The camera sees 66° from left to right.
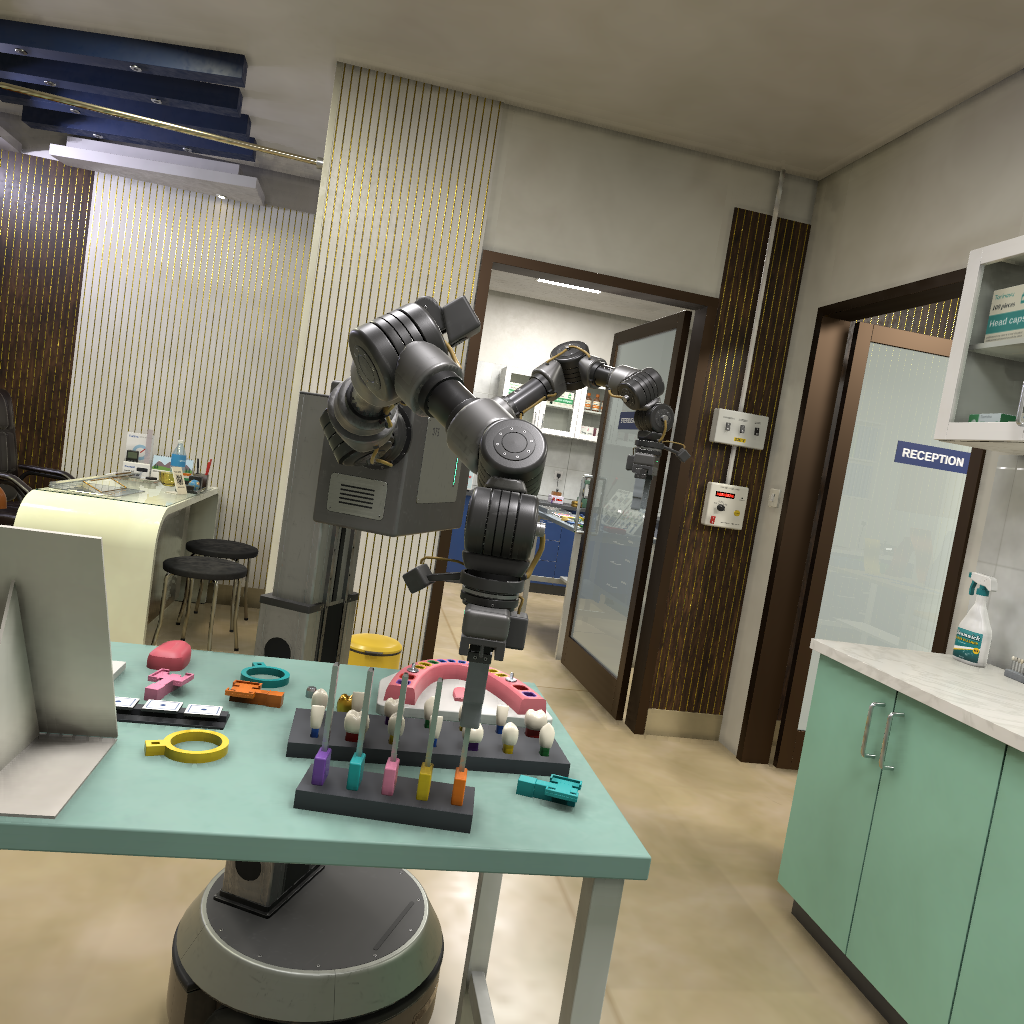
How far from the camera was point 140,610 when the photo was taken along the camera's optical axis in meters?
3.555

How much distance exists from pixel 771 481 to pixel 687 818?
1652mm

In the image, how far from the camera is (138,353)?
191.89 inches

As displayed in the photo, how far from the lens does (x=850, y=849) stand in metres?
2.096

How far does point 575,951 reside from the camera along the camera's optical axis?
0.888 m

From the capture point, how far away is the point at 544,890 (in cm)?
233.2

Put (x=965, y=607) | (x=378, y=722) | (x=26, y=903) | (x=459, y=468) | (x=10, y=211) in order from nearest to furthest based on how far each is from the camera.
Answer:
(x=378, y=722), (x=459, y=468), (x=26, y=903), (x=965, y=607), (x=10, y=211)

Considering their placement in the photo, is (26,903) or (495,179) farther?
(495,179)

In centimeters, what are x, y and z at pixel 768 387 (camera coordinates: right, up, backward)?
(124.6, 60.5, -380.6)

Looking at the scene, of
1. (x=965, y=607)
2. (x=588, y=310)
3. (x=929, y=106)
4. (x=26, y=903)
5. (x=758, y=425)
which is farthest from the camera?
(x=588, y=310)

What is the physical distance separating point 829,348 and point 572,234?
1.277 m

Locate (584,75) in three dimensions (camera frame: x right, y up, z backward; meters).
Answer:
(0.286, 1.722, -3.090)

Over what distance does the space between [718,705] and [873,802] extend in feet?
6.269

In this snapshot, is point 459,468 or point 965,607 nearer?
point 459,468

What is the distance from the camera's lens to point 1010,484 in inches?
94.56

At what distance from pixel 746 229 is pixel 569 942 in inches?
122.51

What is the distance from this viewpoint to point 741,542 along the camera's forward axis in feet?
12.674

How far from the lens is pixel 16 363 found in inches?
187.18

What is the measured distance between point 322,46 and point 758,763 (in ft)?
12.075

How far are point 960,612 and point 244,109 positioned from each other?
395.4 centimetres

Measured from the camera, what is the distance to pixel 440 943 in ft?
5.572

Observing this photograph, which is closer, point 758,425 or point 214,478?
point 758,425

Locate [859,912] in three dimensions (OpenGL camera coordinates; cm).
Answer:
(90.0, -103.8, -202.9)
